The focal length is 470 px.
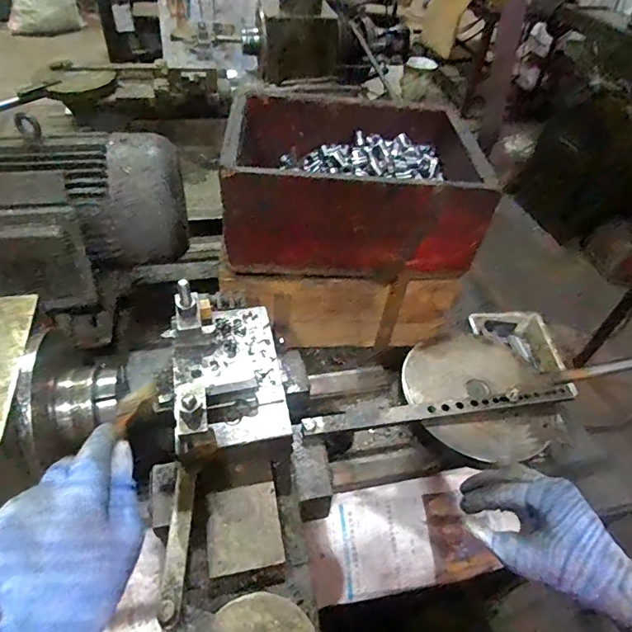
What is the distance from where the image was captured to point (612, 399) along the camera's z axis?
1742mm

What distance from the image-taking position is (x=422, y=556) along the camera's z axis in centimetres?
57.2

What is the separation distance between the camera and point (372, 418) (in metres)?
0.535

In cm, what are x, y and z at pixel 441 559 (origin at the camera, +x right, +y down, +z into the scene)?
(16.2, 31.5, 60.4)

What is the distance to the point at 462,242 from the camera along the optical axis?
2.151ft

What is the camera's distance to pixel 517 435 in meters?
0.547

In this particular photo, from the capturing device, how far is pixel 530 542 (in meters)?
0.352

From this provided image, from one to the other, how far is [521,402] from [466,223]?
0.802 ft

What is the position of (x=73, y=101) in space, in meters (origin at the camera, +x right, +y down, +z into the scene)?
(-0.596, -0.527, 1.147)

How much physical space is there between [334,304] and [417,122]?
0.304 metres

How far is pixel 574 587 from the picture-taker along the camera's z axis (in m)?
0.339

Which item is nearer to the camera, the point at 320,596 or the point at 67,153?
the point at 320,596

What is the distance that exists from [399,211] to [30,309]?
42.5cm

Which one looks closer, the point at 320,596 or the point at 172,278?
the point at 320,596

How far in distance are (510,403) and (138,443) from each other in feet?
1.510

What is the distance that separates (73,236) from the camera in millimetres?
591

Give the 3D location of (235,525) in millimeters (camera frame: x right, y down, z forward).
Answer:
(-76, 197, 441)

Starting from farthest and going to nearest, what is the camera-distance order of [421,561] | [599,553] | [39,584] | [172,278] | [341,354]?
[172,278]
[341,354]
[421,561]
[599,553]
[39,584]

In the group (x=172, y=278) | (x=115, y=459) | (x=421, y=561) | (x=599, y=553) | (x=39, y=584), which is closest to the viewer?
(x=39, y=584)

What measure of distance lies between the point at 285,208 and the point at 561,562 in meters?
0.445

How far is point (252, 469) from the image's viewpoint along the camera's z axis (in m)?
0.488

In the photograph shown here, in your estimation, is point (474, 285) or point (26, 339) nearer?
point (26, 339)

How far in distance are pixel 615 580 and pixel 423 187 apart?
0.434 m
